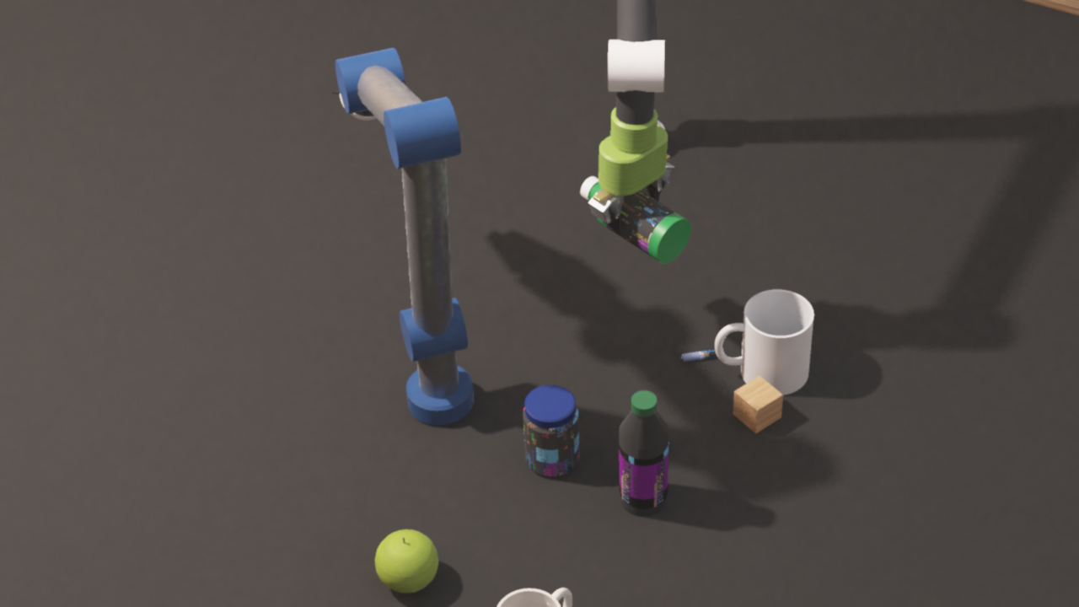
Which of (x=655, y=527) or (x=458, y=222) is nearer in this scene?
(x=655, y=527)

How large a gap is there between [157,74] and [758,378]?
1.155 m

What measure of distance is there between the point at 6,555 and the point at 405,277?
2.179 feet

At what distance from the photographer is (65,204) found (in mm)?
2787

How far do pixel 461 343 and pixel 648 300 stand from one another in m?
0.343

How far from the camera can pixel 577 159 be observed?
2819 mm

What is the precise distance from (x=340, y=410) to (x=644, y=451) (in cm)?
44.6

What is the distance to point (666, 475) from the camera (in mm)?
2294

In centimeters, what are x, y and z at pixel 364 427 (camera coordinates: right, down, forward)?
(-22.5, 16.0, 244.4)

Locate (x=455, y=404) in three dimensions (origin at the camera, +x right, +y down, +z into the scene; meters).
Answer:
(-0.107, 0.128, 2.423)

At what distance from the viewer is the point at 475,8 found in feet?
10.199

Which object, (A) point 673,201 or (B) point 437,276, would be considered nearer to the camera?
(B) point 437,276

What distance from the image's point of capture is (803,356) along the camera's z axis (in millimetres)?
2428

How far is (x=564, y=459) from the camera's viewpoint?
2350 mm

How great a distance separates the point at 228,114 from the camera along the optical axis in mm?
2928

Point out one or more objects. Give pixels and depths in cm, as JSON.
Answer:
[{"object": "mug", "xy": [773, 340], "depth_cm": 239.1}, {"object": "battery", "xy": [698, 356], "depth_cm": 250.4}]

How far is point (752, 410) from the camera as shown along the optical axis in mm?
2392

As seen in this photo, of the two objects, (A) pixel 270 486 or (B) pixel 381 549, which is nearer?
(B) pixel 381 549
